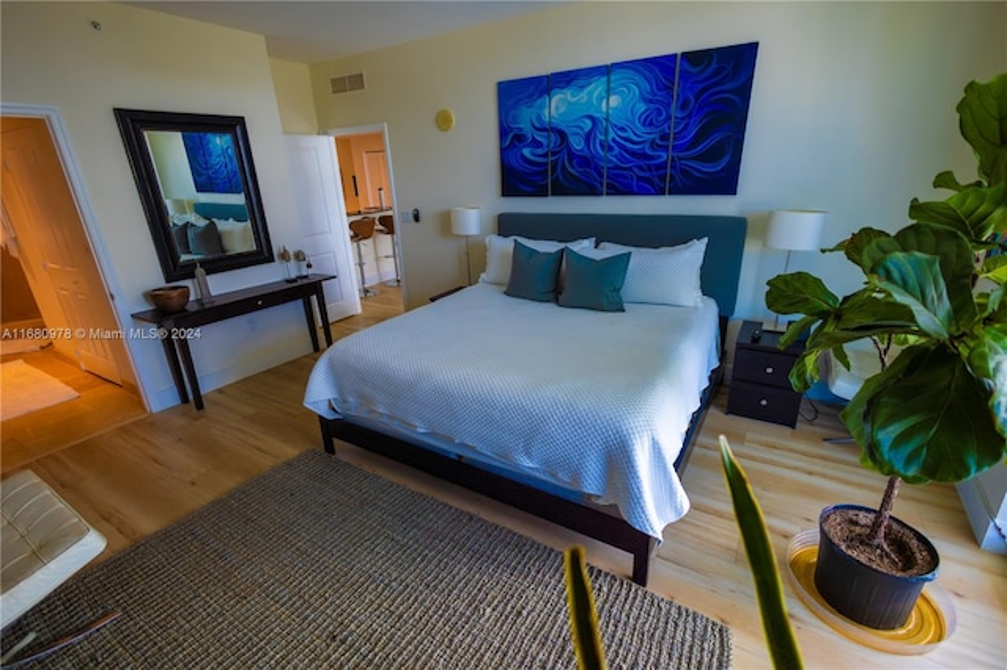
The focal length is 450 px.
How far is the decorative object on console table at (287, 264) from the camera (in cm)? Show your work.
Edge pixels: (282, 246), (292, 282)
Physical size ≈ 33.1 cm
Apparent size = sqrt((292 - 282)^2 + (282 - 246)^2) = 37 px
Depth = focal length * physical size / apparent size = 450 * 33.1 / 37 = 402.6 cm
